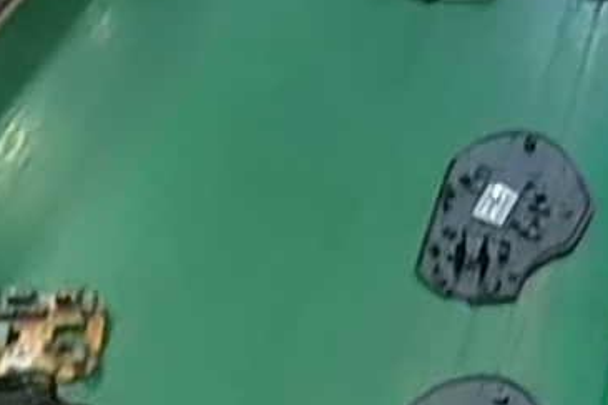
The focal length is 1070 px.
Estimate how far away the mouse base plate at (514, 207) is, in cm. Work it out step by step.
Opposite edges: (429, 218), (591, 218)
Actual size ≈ 7.8 cm
Size in pixels = 591 − 429 = 162 px
Depth = focal length × actual size ÷ size in pixels = 1070 × 7.8 ÷ 162 = 51.5 cm
